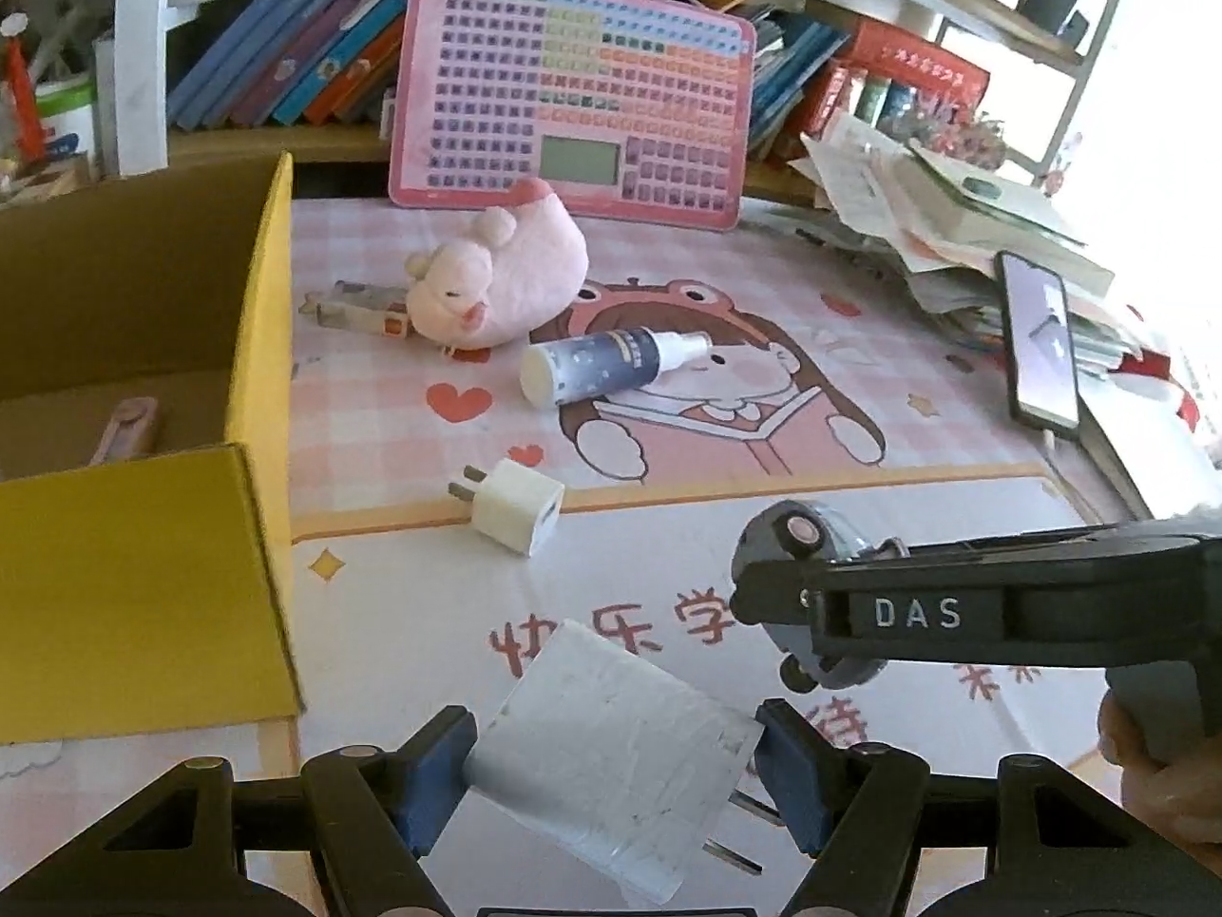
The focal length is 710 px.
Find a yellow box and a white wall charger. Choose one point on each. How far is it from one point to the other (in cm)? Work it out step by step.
Yellow box: at (66, 600), depth ≈ 14.2 cm
White wall charger: at (514, 501), depth ≈ 27.9 cm
Gap in the image plane ≈ 10.6 cm
Depth gap = 27.9 - 14.2 = 13.7 cm
Total distance = √(gap in the image plane² + depth gap²) = √(10.6² + 13.7²) = 17.3 cm
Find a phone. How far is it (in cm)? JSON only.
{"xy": [1037, 320], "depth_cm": 49.9}
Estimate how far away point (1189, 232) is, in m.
0.907
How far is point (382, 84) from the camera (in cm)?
51.4
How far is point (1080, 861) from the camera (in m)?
0.061
